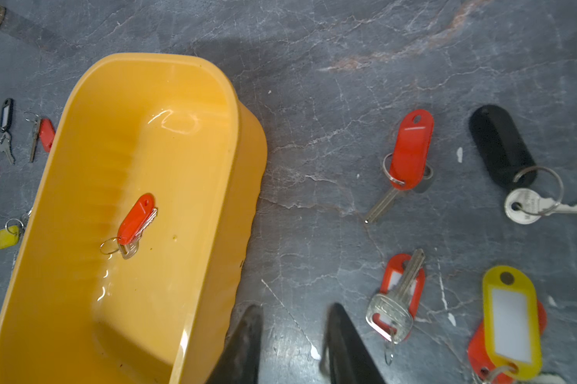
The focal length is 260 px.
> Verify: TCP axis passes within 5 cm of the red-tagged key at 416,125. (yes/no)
no
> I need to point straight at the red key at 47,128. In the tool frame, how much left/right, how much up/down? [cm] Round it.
left 31 / down 2
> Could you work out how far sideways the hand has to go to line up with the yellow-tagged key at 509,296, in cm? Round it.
right 11
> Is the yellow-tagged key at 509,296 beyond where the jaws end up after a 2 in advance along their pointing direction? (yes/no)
no
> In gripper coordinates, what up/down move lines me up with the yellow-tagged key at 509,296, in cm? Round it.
down 3
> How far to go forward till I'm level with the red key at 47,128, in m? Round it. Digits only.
0.24
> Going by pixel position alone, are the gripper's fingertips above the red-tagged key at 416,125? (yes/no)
no
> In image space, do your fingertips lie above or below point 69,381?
above
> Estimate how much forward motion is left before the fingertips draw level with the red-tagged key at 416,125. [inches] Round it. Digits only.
4
